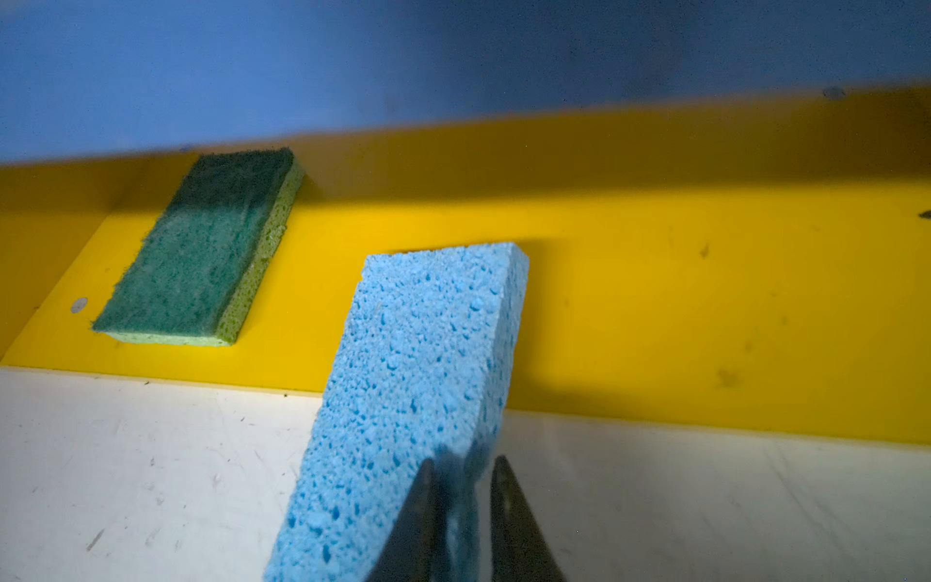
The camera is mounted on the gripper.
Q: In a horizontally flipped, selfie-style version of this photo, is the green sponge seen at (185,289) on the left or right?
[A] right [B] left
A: A
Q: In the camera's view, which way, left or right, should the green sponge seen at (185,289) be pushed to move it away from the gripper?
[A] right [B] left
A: B
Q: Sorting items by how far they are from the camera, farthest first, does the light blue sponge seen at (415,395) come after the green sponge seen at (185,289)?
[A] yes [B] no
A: A
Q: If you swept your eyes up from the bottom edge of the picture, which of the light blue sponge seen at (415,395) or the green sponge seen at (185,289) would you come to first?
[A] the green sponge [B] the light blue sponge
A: B
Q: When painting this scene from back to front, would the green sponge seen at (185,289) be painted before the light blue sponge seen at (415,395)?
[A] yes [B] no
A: A
